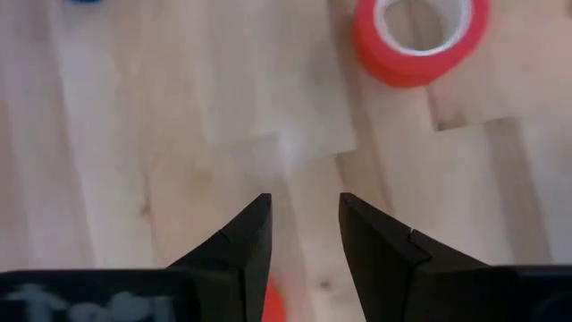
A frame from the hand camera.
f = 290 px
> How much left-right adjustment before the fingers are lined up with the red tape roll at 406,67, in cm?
Right 4.8 cm.
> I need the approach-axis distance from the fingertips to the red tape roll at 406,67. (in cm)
5.1 cm.
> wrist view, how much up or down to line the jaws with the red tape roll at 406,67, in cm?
Up 4.9 cm.
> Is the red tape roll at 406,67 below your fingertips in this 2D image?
No.
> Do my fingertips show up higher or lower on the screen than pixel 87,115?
Lower.
